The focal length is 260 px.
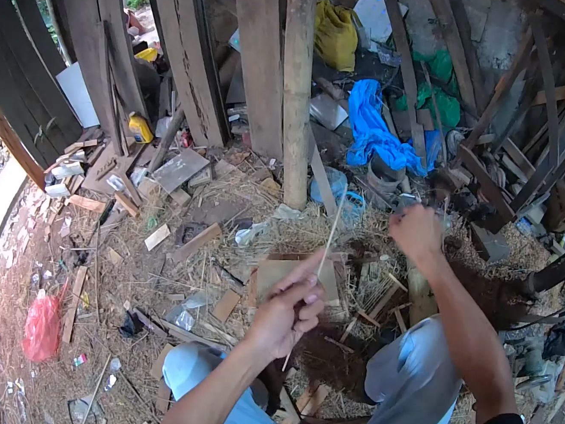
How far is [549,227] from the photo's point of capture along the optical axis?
91.8 cm

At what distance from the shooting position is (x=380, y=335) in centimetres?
71.1

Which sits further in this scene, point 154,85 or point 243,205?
point 154,85

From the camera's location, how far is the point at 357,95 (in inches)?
34.65

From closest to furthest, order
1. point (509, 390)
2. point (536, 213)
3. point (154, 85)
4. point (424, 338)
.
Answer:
point (509, 390), point (424, 338), point (536, 213), point (154, 85)

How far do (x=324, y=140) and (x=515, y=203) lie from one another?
850 millimetres

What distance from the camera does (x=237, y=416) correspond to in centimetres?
33.1

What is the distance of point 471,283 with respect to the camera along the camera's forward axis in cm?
72.1

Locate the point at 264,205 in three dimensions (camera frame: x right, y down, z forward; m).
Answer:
(-0.074, -0.026, 1.061)

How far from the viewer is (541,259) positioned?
722 mm

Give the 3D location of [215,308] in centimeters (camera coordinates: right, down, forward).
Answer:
(-24.0, 33.6, 86.4)

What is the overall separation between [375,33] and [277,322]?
111.7 centimetres

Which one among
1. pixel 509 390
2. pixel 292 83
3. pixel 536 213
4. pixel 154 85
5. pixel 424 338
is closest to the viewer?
pixel 509 390

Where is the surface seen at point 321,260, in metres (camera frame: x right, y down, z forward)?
(0.050, 0.062, 0.332)

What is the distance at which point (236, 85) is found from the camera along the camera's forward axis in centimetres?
121.6

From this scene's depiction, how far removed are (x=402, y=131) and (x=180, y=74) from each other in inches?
41.65

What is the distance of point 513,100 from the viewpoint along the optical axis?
2.724 feet

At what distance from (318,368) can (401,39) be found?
1.211 meters

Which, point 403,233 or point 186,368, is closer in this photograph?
point 186,368

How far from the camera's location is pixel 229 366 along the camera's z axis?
0.278 metres

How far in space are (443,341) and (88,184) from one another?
1.749m

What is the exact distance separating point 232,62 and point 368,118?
0.801 m

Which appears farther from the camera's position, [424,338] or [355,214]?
[355,214]
